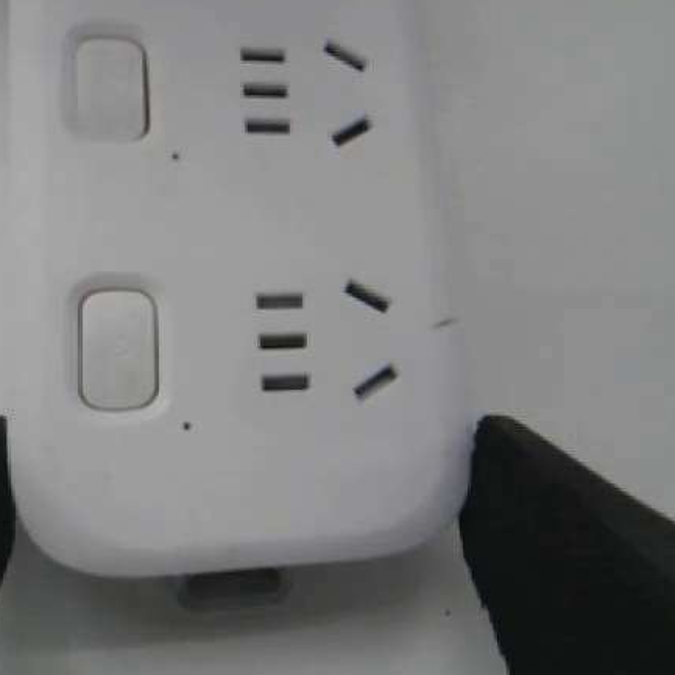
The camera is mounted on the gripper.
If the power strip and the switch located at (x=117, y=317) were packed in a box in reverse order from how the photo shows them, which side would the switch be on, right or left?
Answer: right
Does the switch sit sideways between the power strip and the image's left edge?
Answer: yes
